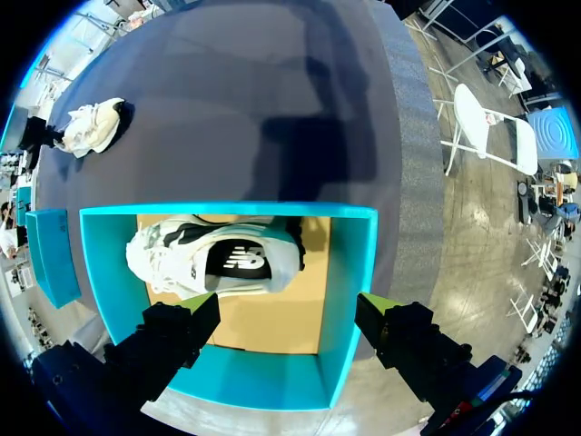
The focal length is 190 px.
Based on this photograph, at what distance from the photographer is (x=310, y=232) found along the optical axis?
28.6 centimetres

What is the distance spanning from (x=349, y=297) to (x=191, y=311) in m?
0.16

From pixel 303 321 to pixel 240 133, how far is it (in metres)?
0.33

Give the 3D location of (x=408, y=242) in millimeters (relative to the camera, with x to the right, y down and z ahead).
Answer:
(214, 37, 296)

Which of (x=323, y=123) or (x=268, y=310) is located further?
(x=268, y=310)

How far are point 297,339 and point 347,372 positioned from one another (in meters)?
0.15

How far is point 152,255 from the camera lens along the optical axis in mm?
208

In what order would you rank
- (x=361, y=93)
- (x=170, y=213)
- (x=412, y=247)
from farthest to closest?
(x=412, y=247), (x=361, y=93), (x=170, y=213)

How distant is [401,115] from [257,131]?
0.26 metres

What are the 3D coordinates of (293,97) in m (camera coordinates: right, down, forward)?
(0.008, -0.202, 0.263)

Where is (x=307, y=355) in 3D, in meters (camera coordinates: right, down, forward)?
(0.036, 0.261, 0.311)

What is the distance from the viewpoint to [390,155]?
0.902 feet

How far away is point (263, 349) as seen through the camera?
312 millimetres

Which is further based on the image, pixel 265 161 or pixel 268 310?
pixel 268 310

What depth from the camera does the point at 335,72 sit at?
256 millimetres

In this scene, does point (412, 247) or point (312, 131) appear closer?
point (312, 131)

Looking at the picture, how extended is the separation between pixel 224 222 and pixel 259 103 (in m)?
0.20

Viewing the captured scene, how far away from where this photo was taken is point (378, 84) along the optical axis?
0.846 ft

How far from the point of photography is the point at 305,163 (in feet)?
0.91

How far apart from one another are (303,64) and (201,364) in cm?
57.3

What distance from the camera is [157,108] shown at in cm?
26.0

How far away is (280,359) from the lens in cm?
30.0

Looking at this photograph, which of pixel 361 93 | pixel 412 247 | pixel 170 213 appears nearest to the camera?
pixel 170 213
